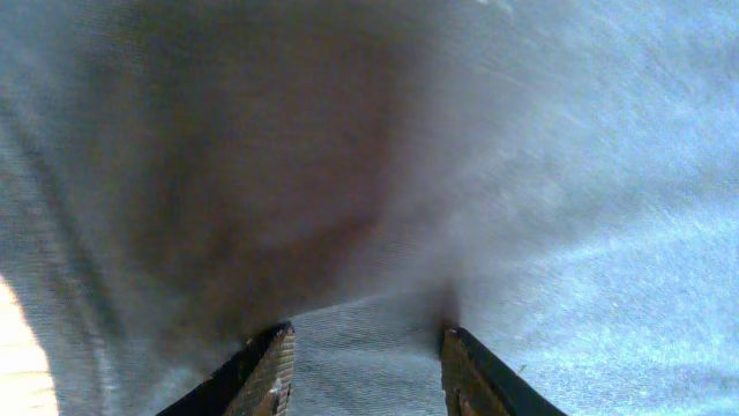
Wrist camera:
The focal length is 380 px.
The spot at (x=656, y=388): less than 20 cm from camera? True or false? true
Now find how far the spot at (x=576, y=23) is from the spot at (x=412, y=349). 8.3 cm
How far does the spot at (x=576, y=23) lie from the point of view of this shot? 7.1 cm
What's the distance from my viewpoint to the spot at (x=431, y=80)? 7.3 cm
